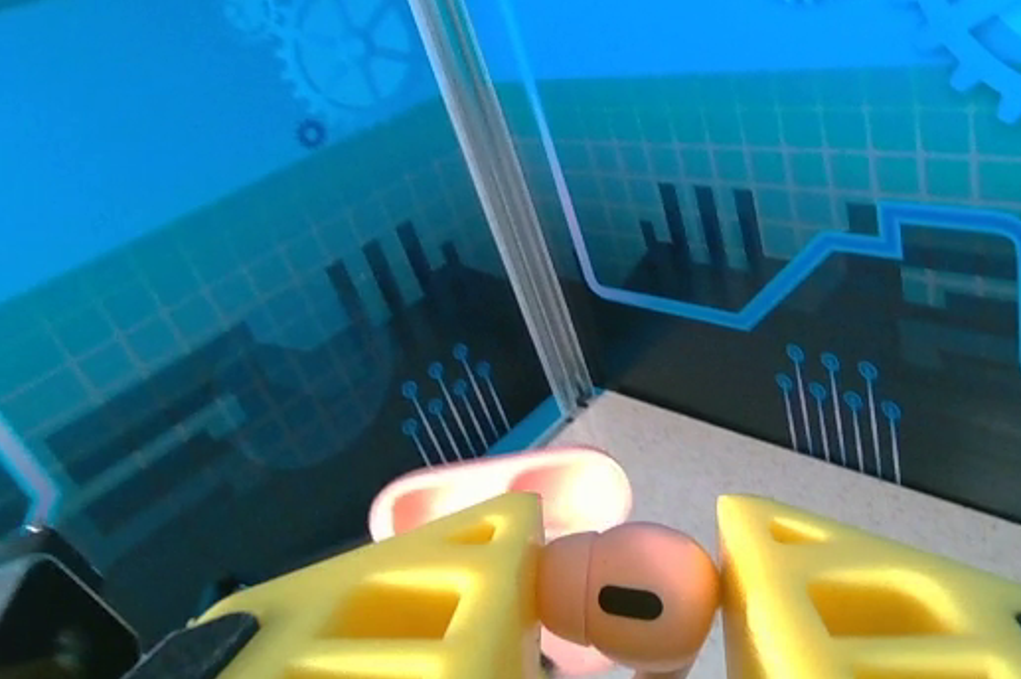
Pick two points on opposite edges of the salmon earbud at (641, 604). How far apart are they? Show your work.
Physical size ≈ 1.9 cm
Edges: (573, 535), (694, 659)
Apparent size = √((694 - 573)² + (659 - 535)²) = 173 px
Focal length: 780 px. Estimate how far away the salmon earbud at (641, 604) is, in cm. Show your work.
Distance from the camera = focal length · physical size / apparent size = 780 · 1.9 / 173 = 8.6 cm
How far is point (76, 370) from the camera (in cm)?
61.9
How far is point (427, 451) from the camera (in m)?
0.879
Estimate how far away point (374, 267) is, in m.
0.804
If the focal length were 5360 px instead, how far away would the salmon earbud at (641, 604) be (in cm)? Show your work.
Distance from the camera = focal length · physical size / apparent size = 5360 · 1.9 / 173 = 58.9 cm
